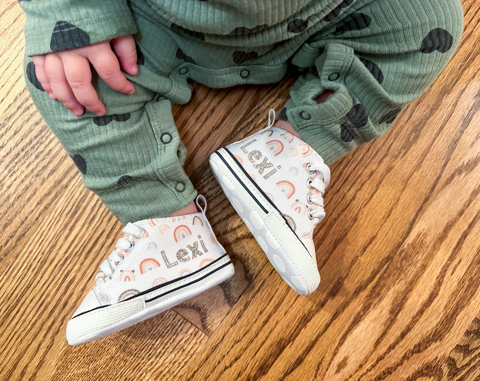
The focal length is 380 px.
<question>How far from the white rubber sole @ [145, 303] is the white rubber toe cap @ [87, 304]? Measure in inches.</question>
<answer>1.5 in</answer>
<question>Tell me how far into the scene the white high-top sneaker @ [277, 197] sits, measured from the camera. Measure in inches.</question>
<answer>9.7 in</answer>
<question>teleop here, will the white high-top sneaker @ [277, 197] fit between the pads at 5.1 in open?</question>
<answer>Yep</answer>
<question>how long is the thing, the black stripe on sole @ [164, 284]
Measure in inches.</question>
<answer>4.2 in</answer>
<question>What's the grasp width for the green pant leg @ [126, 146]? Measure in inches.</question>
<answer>3.5 in</answer>
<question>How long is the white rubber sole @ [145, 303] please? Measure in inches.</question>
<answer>4.5 in</answer>
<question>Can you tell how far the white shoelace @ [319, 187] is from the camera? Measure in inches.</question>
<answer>10.0 in</answer>
